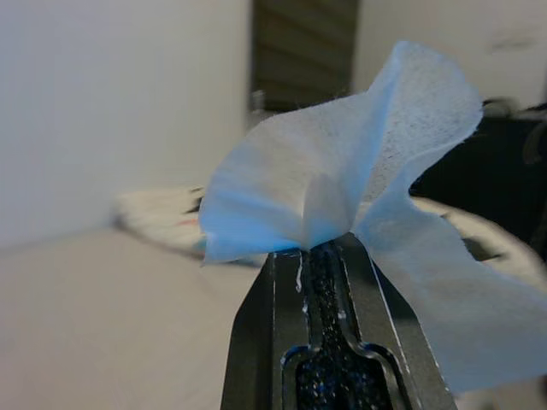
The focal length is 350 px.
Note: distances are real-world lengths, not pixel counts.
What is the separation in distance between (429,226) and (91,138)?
948 millimetres

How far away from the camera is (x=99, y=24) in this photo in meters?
0.840

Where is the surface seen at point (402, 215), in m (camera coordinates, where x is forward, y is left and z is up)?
(0.088, -0.032, -0.003)

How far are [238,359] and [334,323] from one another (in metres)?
0.019

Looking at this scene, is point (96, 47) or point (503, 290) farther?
point (96, 47)

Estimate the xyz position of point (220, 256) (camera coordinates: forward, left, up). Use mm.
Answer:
(84, 13, -12)

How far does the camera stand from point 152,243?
0.842 m

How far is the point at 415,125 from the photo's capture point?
0.094 meters

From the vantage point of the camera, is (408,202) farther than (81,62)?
No

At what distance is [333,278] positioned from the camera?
79 mm

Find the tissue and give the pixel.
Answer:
(342,188)

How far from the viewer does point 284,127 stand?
0.098 meters

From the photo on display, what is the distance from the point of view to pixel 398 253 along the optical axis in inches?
3.39

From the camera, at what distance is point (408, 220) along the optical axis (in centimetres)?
8.8

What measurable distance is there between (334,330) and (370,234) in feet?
0.094

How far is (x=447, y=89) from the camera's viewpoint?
0.093 meters

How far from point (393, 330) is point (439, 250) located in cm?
3.1
